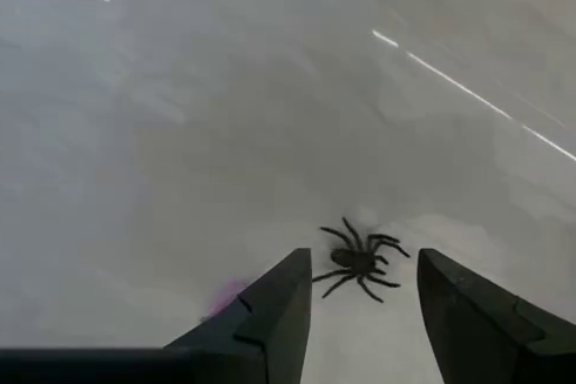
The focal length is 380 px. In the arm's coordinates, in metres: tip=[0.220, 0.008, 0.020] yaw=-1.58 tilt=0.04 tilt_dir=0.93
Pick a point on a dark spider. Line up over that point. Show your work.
Dark spider: pixel (358, 261)
Spot straight below the gripper: (370, 235)
Offset right in the image ~ -0.004 m
Offset up in the image ~ -0.010 m
Image right, in the arm's axes = (cos(yaw), sin(yaw)) = (cos(-1.58), sin(-1.58)) = (-0.009, -1.000)
Image up, in the arm's axes = (-sin(yaw), cos(yaw)) = (1.000, -0.009)
Move = offset right * image right + offset up * image up = -0.004 * (-0.009, -1.000) + (-0.010) * (1.000, -0.009) = (-0.010, 0.004) m
Goal = tip + move = (0.220, 0.008) + (-0.010, 0.004) = (0.210, 0.012) m
Distance to move = sqrt((-0.010)**2 + 0.004**2) = 0.011 m
Lined up already (within 0.02 m)? 0.011 < 0.02, so yes
